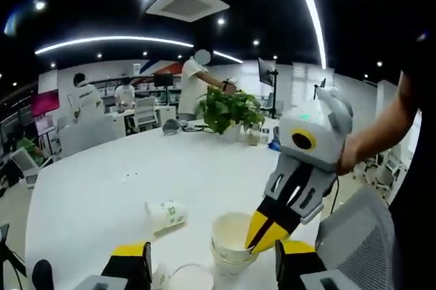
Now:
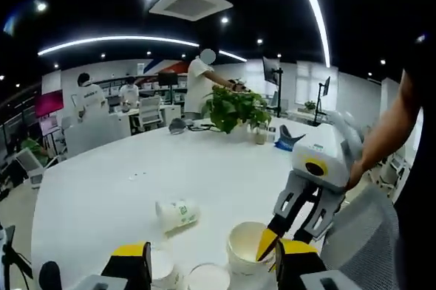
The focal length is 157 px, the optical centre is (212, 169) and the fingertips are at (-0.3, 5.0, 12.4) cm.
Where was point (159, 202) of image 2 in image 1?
[149, 202]
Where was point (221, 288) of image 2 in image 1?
out of view
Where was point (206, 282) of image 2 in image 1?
[189, 283]
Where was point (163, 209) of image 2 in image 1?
[152, 210]
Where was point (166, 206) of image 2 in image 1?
[155, 207]
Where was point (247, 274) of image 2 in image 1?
[234, 273]
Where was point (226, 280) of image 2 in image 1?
[210, 281]
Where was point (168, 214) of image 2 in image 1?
[157, 215]
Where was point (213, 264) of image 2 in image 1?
[197, 265]
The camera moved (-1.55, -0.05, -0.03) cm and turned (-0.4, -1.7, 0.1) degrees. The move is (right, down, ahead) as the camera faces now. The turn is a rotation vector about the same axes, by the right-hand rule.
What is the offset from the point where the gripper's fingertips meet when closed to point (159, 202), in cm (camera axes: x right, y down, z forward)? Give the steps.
Same point in image 1: (149, 202)
Lens distortion: small
Without the rotation = (149, 202) rotated by (0.4, 1.7, -0.1) degrees = (154, 201)
Disparity in x = 154 − 159 = -5 px, too small to triangulate
Depth ≈ 30.9 cm
Right of the camera ≈ -10.9 cm
Down from the camera ≈ 6.9 cm
From the fingertips = (right, down, depth) − fingertips = (-10.9, 6.9, 30.9) − (-0.3, 5.0, 12.4) = (-10.6, 1.9, 18.5) cm
Between the fingers? no
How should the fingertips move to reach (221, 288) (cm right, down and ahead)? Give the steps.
Same point in image 1: out of view, so can't triangulate
Depth ≈ 14.8 cm
Right of the camera ≈ 1.1 cm
Down from the camera ≈ 14.4 cm
From the fingertips = (right, down, depth) − fingertips = (1.1, 14.4, 14.8) − (-0.3, 5.0, 12.4) = (1.4, 9.4, 2.4) cm
Between the fingers? no
